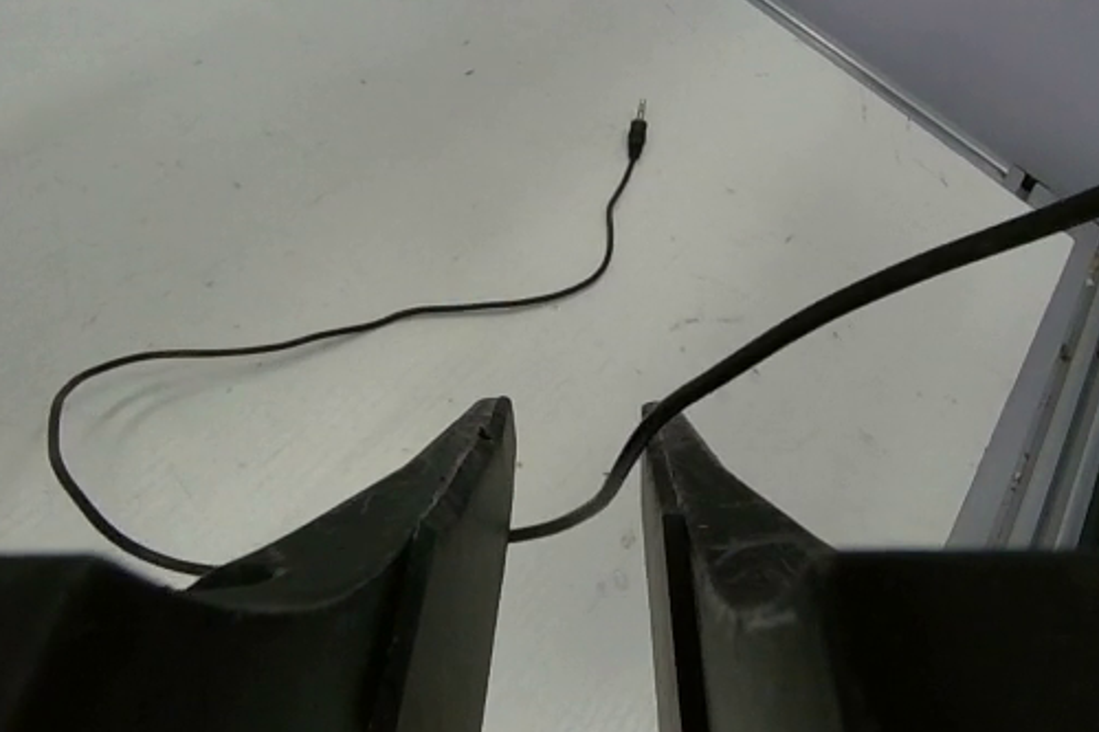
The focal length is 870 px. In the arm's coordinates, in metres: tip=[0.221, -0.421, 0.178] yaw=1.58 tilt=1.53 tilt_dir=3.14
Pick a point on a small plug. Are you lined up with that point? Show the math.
Small plug: pixel (638, 122)
Where the gripper would land if lowered straight down: (425, 664)
Gap right in the picture ≈ 0.068 m
Gap up in the picture ≈ 0.260 m
Picture right, in the arm's axes = (cos(yaw), sin(yaw)) = (cos(1.58), sin(1.58)) = (-0.009, 1.000)
Picture up, in the arm's axes = (-sin(yaw), cos(yaw)) = (-1.000, -0.009)
Move = gap right × picture right + gap up × picture up = 0.068 × (-0.009, 1.000) + 0.260 × (-1.000, -0.009) = (-0.261, 0.066) m
Goal = tip + move = (0.221, -0.421) + (-0.261, 0.066) = (-0.040, -0.355) m
Length of the move = √((-0.261)² + 0.066²) = 0.269 m
Lined up (within 0.02 m)? 0.269 ≥ 0.02, so no
